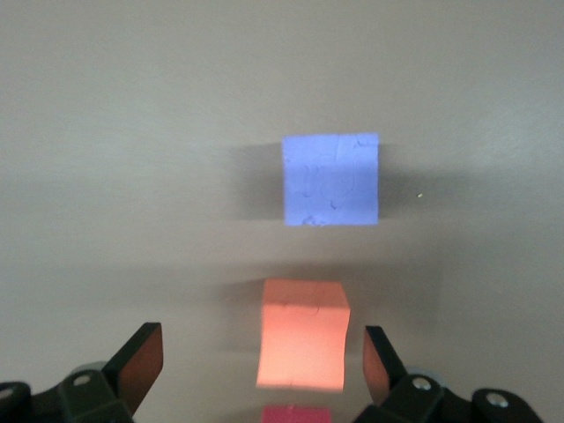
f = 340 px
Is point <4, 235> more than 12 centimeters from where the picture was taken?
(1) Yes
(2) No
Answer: 1
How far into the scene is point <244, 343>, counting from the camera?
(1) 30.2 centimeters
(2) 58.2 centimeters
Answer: 1
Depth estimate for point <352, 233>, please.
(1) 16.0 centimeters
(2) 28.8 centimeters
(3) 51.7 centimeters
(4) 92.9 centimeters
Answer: 2
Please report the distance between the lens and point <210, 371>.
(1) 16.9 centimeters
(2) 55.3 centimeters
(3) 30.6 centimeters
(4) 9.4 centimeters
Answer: 3
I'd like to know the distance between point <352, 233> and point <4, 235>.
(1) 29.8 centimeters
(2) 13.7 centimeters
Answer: 1
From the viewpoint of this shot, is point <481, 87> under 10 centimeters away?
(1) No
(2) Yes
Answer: 1
